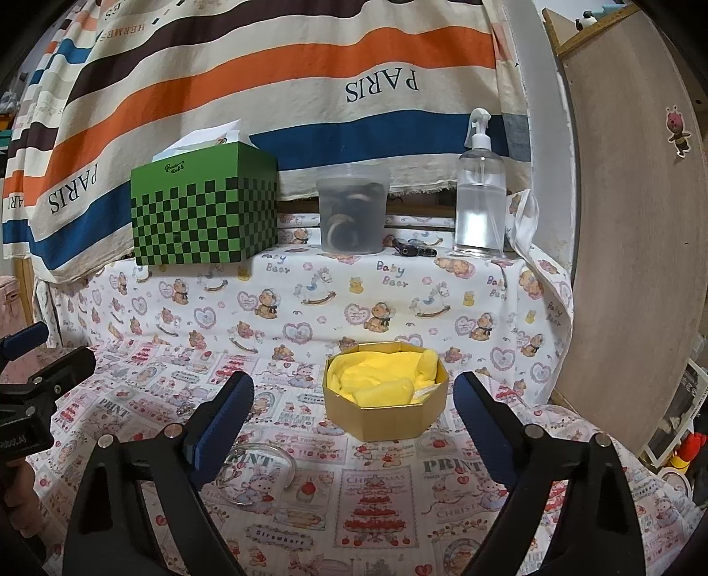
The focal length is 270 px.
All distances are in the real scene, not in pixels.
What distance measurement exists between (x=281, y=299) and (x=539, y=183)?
16.61 inches

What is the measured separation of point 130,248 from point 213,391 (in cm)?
27.6

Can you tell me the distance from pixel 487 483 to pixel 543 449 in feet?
0.48

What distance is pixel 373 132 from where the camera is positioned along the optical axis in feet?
1.06

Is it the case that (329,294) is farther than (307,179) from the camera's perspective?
No

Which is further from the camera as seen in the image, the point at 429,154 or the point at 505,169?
the point at 429,154

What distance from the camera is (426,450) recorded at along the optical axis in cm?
19.5

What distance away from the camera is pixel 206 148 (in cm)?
22.8

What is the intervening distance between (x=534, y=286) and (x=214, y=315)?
41.0 centimetres

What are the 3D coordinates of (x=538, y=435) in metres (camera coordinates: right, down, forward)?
(0.056, 0.042, 0.061)

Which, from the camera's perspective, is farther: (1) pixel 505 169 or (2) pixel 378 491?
(1) pixel 505 169

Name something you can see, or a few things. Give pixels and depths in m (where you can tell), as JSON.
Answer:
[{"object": "tub", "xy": [352, 208], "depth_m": 0.295}, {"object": "clear bangle", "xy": [258, 472]}, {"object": "printed cloth", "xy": [380, 500], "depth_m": 0.153}, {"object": "spray bottle", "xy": [479, 195], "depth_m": 0.310}, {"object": "octagonal gold box", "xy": [383, 400], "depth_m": 0.212}, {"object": "tissue box", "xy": [204, 208], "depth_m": 0.252}]

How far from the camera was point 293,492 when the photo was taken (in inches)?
6.27

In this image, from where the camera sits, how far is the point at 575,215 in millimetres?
261

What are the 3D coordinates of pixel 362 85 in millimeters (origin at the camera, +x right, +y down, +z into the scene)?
(11, -302, 300)

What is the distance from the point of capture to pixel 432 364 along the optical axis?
0.862 feet

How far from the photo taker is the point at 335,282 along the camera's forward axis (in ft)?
0.98

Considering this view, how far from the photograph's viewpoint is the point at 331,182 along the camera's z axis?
0.28 m
